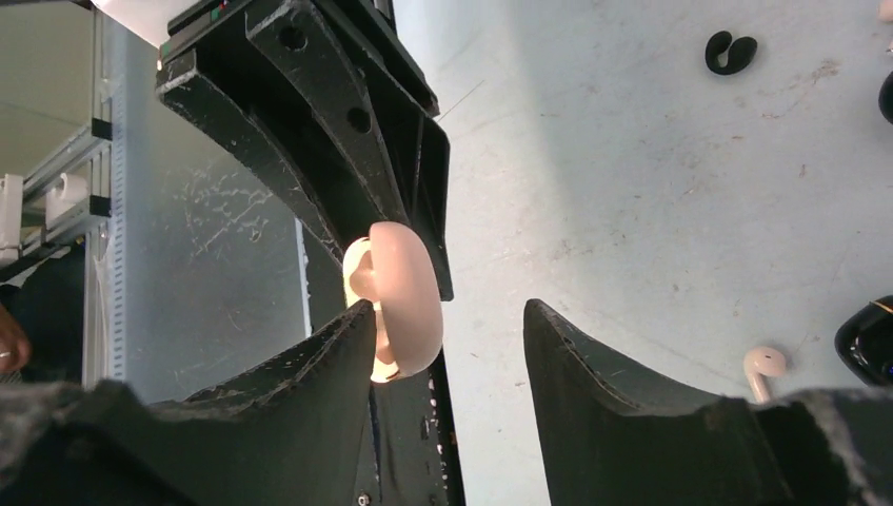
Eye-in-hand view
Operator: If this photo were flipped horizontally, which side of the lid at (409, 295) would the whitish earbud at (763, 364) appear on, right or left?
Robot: left
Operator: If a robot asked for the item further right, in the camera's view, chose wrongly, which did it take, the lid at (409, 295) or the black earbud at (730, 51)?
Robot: the lid
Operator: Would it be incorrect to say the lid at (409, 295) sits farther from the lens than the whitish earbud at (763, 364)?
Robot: yes
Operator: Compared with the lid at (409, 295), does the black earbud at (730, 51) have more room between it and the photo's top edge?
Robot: no
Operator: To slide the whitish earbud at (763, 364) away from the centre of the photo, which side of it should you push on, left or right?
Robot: left
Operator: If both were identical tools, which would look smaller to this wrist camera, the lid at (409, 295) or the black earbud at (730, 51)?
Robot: the black earbud
